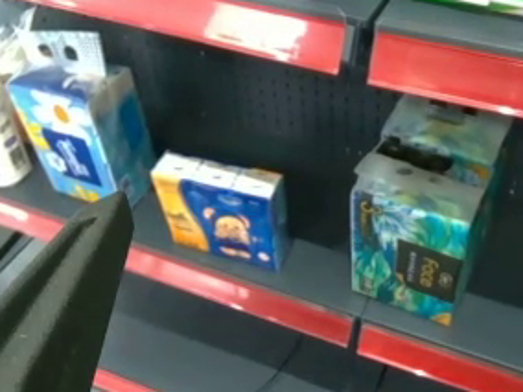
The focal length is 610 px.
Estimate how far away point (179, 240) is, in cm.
78.9
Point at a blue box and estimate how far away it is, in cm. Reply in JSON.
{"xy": [78, 109], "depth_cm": 72.4}
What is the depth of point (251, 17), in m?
0.479
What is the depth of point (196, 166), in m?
0.718
